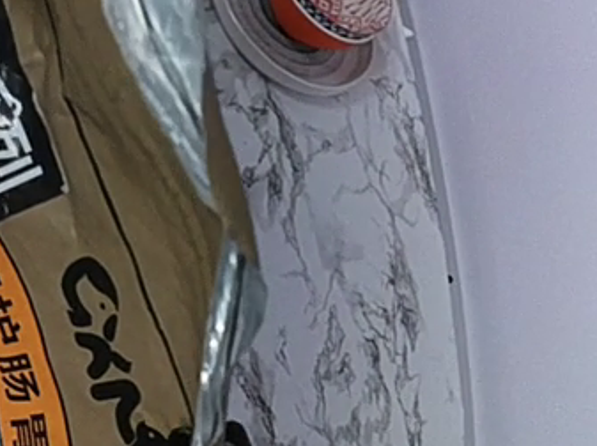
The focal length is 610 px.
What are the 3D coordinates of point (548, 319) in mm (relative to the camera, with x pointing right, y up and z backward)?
(240, -96, -554)

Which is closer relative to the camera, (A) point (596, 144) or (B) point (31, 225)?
(B) point (31, 225)

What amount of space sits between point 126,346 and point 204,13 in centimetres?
46.1

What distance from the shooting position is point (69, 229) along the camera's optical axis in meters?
0.100

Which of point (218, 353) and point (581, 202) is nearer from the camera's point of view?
point (218, 353)

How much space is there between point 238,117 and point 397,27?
0.958ft

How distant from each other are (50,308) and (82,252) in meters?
0.013

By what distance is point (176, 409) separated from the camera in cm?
9.9

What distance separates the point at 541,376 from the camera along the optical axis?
549 millimetres

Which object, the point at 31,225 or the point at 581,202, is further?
the point at 581,202

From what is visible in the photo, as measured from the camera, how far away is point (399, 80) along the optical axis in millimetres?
660

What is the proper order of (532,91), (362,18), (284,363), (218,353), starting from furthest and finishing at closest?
(532,91) → (362,18) → (284,363) → (218,353)

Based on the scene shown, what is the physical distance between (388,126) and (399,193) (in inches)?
2.92

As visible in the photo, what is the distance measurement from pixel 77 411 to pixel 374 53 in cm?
59.3

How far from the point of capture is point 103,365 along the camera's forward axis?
0.101m

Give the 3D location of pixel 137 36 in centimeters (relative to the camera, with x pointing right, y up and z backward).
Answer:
(-2.2, 2.6, -7.9)

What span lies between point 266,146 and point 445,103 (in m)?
0.278

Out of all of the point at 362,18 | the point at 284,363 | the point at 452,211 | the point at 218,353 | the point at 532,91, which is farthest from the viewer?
the point at 452,211

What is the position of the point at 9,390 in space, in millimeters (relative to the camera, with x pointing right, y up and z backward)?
(-54, -34, -106)

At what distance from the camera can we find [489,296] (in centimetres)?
61.1

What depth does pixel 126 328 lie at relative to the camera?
0.328 ft

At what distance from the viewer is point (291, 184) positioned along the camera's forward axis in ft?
1.679

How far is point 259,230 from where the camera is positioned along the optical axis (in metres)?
0.477
